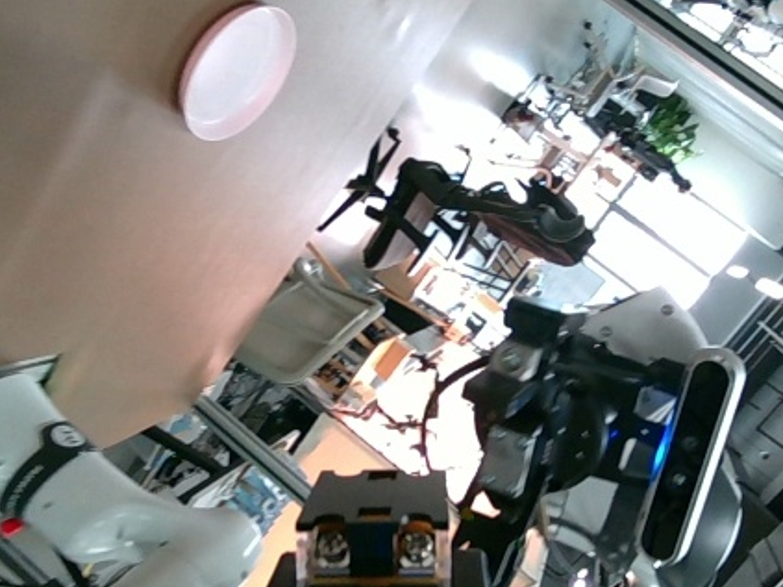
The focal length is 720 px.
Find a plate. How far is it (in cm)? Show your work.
Location: (239, 65)
Edge pixels: (201, 138), (268, 6)
Size in the image = sqrt((268 - 201)**2 + (138 - 6)**2) = 148 px
Real size ~ 18.1 cm
Distance = focal length * real size / size in the image = 720 * 18.1 / 148 = 88.1 cm
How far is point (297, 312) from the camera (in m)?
2.100
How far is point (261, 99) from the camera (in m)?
0.953
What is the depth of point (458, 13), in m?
1.373
